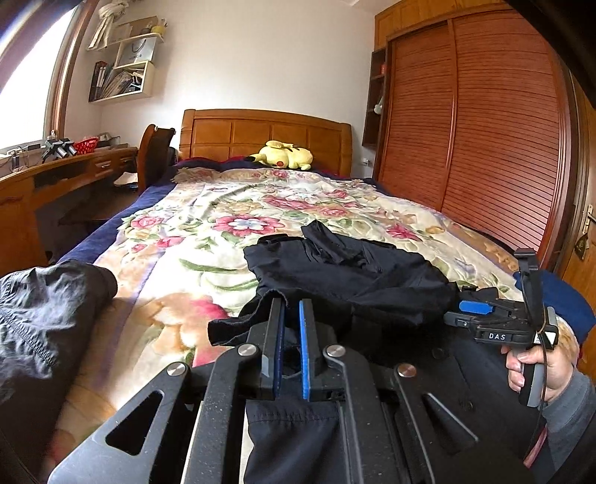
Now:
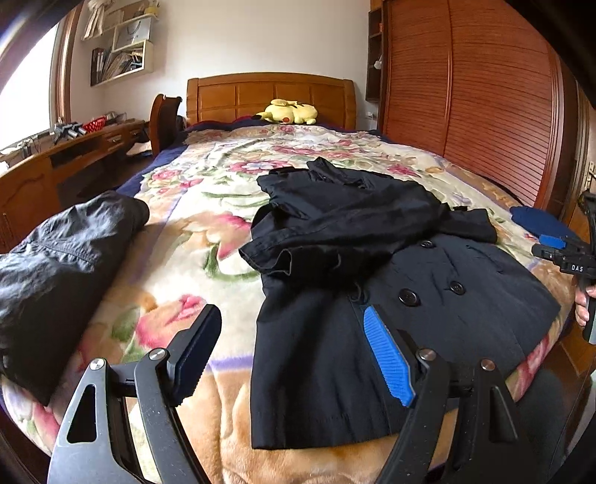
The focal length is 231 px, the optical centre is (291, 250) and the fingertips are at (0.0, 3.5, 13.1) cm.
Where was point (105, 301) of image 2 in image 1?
[69, 404]
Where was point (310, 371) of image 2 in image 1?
out of view
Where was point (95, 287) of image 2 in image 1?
[55, 392]
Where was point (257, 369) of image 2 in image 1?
out of view
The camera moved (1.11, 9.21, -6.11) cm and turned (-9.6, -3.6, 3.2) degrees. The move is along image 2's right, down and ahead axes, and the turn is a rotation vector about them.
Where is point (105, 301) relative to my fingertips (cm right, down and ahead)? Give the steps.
In image 1: (69, 404)
Lens distortion: too large to triangulate
Depth by eye ≈ 21.2 cm
Right of the camera ≈ -23.1 cm
Down from the camera ≈ 6.3 cm
Offset = (right, down, depth) - fingertips = (-23.1, 6.3, 21.2) - (0.0, 3.5, 13.1) = (-23.1, 2.8, 8.1) cm
Between the fingers? no
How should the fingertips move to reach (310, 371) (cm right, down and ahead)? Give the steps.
In image 1: out of view, so can't triangulate
Depth by eye ≈ 14.9 cm
Right of the camera ≈ 1.3 cm
Down from the camera ≈ 8.7 cm
Offset = (right, down, depth) - fingertips = (1.3, 8.7, 14.9) - (0.0, 3.5, 13.1) = (1.3, 5.2, 1.8) cm
Between the fingers? no
